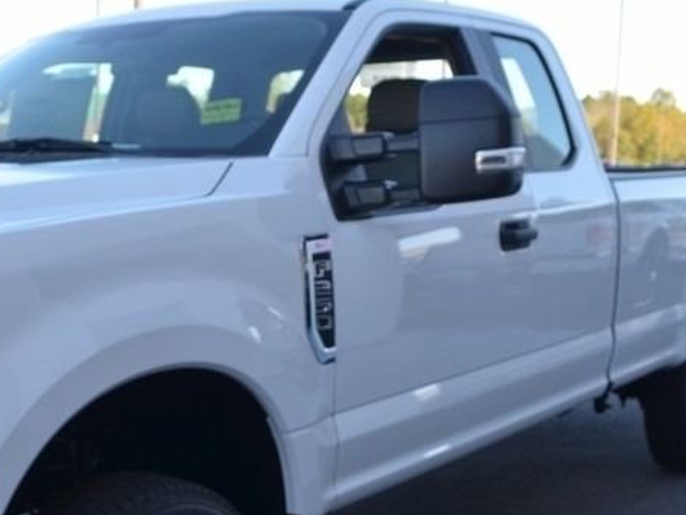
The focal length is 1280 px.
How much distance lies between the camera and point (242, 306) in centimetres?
313

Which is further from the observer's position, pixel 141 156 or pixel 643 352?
pixel 643 352

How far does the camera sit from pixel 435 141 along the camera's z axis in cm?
347

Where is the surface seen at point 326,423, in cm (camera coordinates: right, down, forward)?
(-5, 45, 347)

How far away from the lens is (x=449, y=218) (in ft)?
13.2

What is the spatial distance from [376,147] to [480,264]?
2.55ft

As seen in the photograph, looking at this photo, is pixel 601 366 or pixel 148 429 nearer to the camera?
pixel 148 429

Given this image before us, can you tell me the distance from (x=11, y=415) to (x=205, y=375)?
705mm

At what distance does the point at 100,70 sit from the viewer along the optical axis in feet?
13.7

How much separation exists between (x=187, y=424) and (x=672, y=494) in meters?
3.61

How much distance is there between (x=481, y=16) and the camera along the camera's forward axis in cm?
494

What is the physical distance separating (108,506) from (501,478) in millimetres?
4019

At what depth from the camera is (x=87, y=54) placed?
4.28m

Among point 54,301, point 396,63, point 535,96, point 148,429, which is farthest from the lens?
point 535,96

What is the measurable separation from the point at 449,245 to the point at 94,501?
1637mm

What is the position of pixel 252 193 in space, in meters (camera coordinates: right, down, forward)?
(-0.23, -0.16, 3.27)

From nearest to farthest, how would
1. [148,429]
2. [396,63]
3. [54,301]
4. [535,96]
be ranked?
[54,301] < [148,429] < [396,63] < [535,96]

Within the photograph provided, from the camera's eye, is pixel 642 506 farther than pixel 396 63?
Yes

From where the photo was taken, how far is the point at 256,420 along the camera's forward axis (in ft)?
10.9

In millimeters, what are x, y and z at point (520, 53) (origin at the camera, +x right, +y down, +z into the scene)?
(700, -813, 5227)

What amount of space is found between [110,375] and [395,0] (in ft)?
6.63

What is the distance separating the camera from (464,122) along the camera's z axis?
3.47 m

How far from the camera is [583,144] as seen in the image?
5459mm
